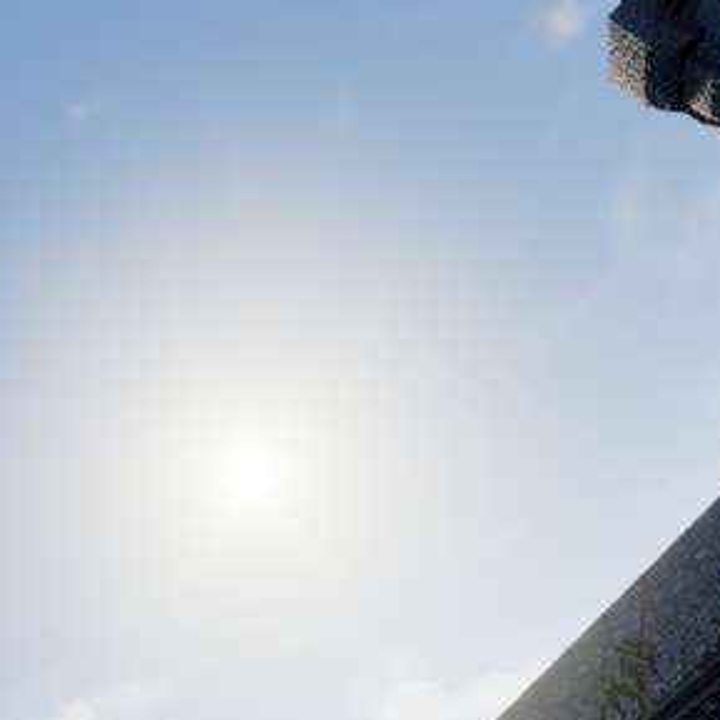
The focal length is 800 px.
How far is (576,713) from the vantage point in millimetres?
19569

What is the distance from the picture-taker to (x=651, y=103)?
55.0ft

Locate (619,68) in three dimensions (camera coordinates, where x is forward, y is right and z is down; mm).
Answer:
(17119, 4974, -5395)

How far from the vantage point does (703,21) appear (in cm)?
1567

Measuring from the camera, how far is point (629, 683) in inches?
729

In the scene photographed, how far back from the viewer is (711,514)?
17.5m

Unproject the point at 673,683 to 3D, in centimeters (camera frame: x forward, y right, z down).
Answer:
(1762, 717, 754)

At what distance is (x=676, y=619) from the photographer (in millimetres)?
17796

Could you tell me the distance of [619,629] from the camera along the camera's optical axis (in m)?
18.9

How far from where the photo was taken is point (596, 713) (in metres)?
19.1

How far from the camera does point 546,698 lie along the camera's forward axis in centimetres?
2036
